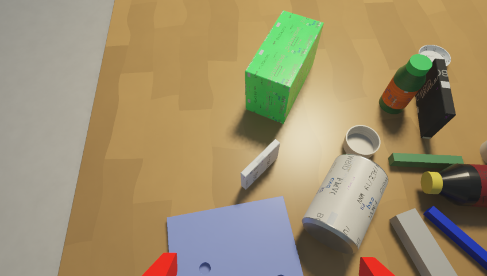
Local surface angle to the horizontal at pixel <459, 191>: 54°
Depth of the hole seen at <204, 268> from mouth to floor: 0.007 meters
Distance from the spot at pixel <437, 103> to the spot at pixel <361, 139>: 0.117 meters
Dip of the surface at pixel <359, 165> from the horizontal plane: 13°
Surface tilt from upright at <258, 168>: 1°
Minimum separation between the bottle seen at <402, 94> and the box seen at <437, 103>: 0.019 meters
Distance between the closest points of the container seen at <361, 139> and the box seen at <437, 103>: 0.077 meters
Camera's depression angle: 61°
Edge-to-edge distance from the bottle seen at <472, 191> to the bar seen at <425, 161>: 0.009 meters
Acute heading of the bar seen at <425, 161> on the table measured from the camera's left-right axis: 3°
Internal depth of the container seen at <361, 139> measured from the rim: 0.021 meters
